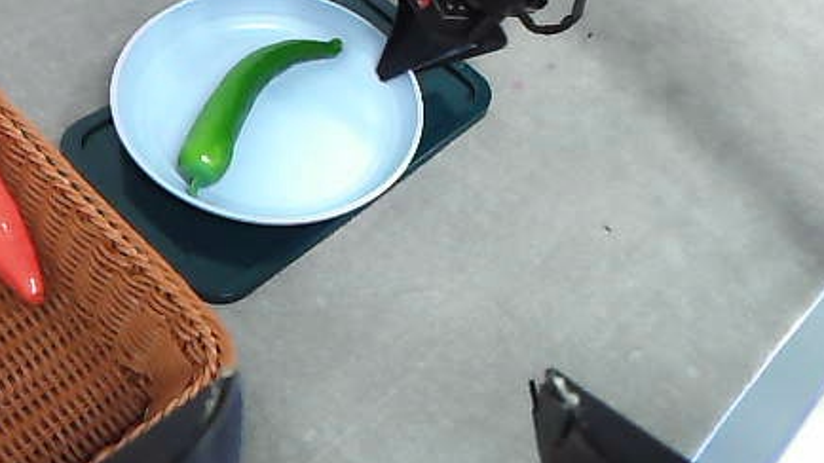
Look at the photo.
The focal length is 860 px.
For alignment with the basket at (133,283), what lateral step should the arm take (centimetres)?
The lateral shift required before the jaws line up with the basket at (133,283) is 13.3 centimetres to the left.

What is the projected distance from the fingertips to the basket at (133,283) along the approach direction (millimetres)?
Only counting the approach direction, the basket at (133,283) is forward of the fingertip plane by 290 millimetres.

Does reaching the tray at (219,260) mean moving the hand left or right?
To center on the tray at (219,260), the arm must translate left.

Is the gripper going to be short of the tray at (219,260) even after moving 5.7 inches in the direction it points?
Yes.

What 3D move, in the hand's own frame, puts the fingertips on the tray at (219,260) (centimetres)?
Using the gripper's own axes, the move from the fingertips to the tray at (219,260) is 10.3 centimetres to the left, 12.7 centimetres down and 35.9 centimetres forward.

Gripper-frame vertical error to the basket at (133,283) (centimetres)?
The up/down offset of the basket at (133,283) from the tool axis, in the gripper's frame, is 11.1 centimetres down.

